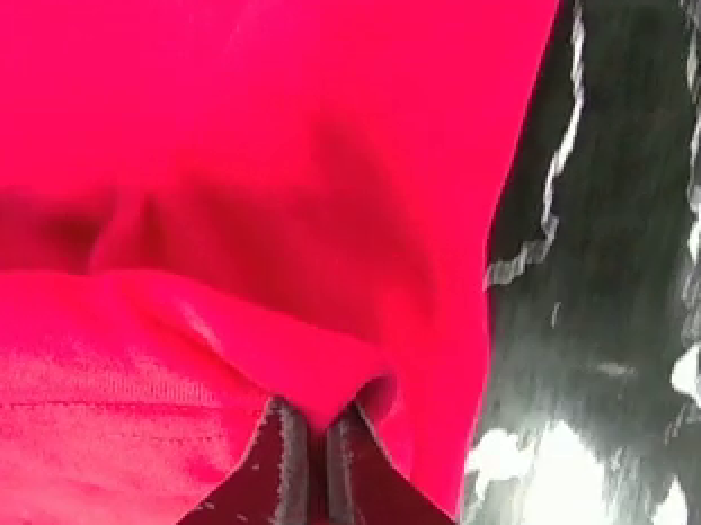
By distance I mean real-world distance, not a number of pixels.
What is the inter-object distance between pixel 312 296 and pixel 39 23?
8.8 cm

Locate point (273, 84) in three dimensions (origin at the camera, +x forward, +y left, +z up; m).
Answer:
(0.185, 0.016, 0.037)

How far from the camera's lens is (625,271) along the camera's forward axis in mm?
189

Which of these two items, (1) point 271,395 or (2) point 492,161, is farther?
(2) point 492,161

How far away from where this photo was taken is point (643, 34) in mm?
179

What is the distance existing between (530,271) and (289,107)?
2.48 inches

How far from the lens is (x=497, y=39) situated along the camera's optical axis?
0.176m

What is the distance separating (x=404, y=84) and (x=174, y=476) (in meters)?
0.093

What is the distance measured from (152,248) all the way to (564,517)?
0.374 feet

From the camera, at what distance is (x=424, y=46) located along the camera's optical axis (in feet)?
0.583

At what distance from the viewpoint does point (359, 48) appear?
0.588 ft

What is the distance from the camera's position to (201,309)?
16.3 centimetres

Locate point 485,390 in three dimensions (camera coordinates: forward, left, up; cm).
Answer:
(20.3, -3.1, -3.0)

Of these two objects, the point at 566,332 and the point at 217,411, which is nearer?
the point at 217,411

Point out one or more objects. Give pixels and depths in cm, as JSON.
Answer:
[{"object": "cloth", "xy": [185, 23], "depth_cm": 19.2}]

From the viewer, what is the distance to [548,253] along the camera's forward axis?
0.193 m

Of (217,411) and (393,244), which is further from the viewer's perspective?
(393,244)

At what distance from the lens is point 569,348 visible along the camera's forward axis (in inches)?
7.71
